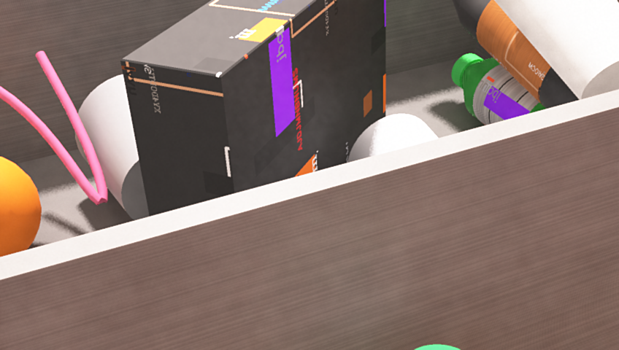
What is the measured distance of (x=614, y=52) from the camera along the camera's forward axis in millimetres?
477

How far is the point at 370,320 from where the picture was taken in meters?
0.354

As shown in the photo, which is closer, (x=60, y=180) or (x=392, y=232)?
(x=392, y=232)

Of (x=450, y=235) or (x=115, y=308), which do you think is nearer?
(x=115, y=308)

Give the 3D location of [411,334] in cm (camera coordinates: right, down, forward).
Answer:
(4.6, 7.1, 36.9)

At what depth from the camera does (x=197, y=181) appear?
44.3 centimetres

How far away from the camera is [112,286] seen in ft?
0.959

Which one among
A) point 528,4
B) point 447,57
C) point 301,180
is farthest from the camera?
point 447,57

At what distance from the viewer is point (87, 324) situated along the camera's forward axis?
29.6 cm

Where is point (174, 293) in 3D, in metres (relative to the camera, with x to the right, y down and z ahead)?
(-0.050, 0.044, 0.305)

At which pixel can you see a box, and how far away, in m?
(253,95), 0.434 m

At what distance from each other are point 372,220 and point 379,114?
306mm

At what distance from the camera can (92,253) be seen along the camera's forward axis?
283 mm

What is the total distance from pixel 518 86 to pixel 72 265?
1.411 feet

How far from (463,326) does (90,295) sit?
6.93 inches

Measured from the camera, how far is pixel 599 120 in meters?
0.352

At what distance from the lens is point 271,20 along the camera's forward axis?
457 millimetres

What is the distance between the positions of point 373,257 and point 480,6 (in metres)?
0.320
